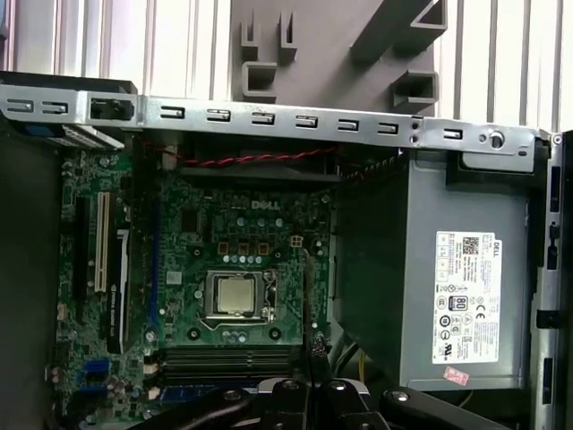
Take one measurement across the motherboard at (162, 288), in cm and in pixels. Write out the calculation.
Actual size ≈ 24.2 cm
Endpoints: (59, 283), (326, 297)
Size in the image = √((326 − 59)² + (297 − 283)²) = 267 px
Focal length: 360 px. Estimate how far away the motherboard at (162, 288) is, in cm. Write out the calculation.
Depth = focal length × actual size / size in the image = 360 × 24.2 / 267 = 32.6 cm
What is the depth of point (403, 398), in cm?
10.7
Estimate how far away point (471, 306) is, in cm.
20.9
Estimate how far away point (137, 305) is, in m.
0.27
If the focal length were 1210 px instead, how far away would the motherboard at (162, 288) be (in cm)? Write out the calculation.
Depth = focal length × actual size / size in the image = 1210 × 24.2 / 267 = 109.7 cm
